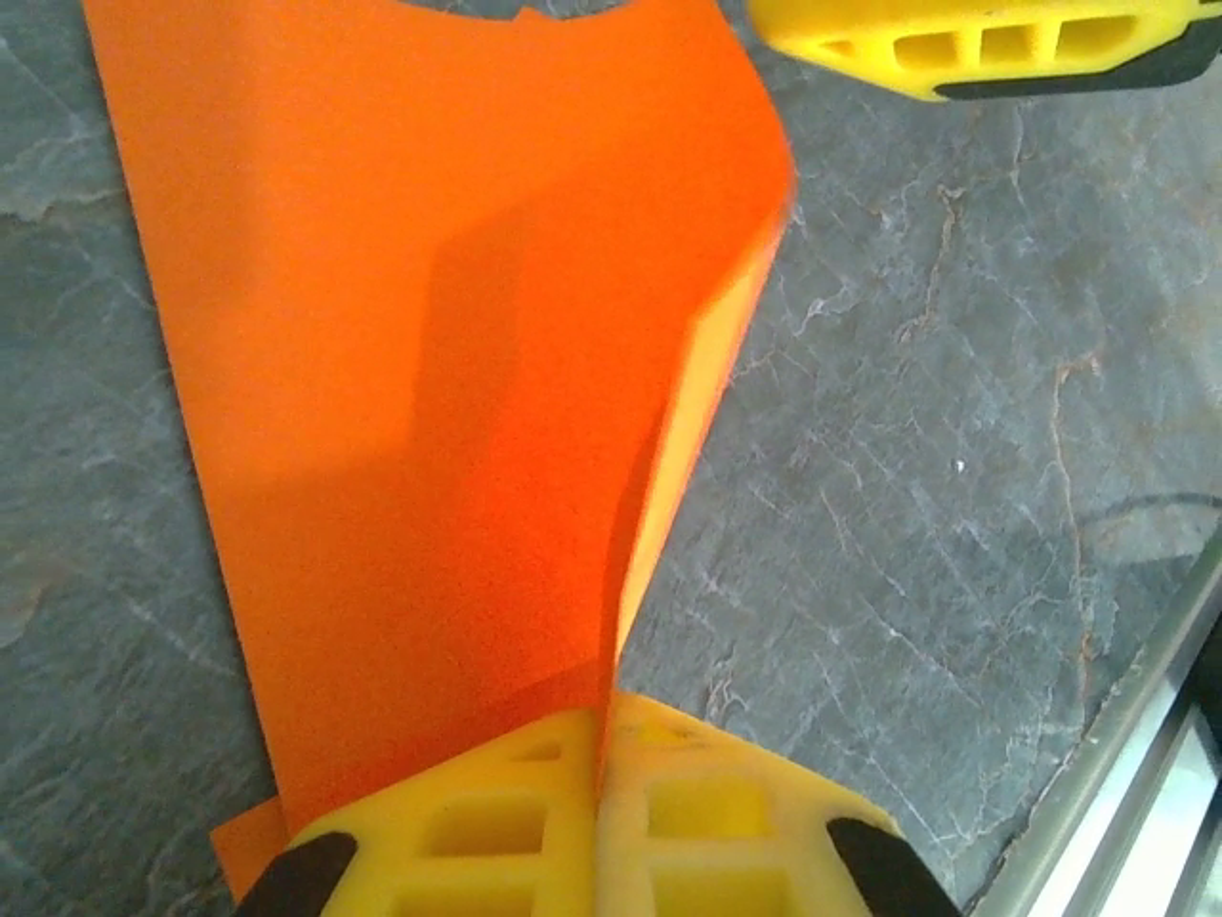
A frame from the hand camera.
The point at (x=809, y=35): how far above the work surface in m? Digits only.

0.04

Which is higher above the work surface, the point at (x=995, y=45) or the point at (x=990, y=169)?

point at (x=995, y=45)

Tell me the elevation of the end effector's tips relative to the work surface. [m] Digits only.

0.02

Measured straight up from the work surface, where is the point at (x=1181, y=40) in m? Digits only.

0.07

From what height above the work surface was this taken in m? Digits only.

0.10

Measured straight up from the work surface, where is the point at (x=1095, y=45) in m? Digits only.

0.06

